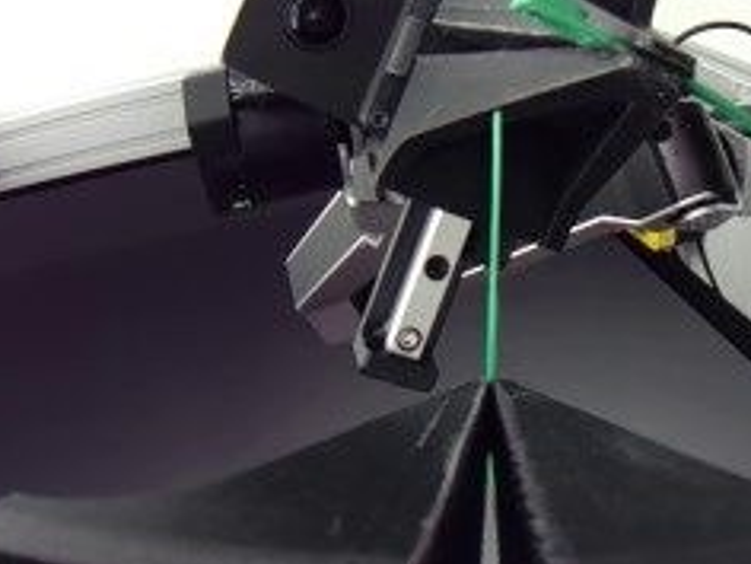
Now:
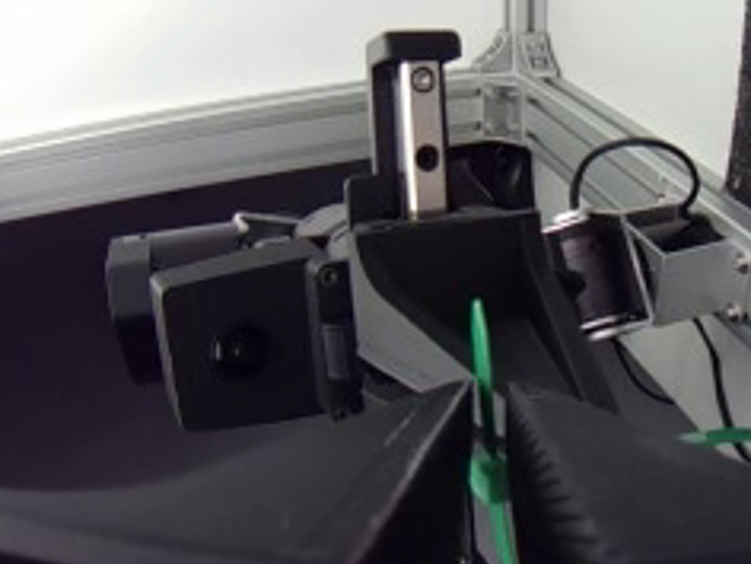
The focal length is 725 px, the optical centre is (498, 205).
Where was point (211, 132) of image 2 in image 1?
hidden
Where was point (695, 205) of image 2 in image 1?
out of view
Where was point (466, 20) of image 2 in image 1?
out of view
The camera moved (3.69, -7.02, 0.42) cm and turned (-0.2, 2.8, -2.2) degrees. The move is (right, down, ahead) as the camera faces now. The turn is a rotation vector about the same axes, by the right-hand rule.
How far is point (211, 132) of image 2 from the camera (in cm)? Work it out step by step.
In image 1: hidden, so can't triangulate
Depth by eye ≈ 70.3 cm
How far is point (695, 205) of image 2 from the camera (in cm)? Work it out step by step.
In image 1: out of view, so can't triangulate
Depth by eye ≈ 50.4 cm
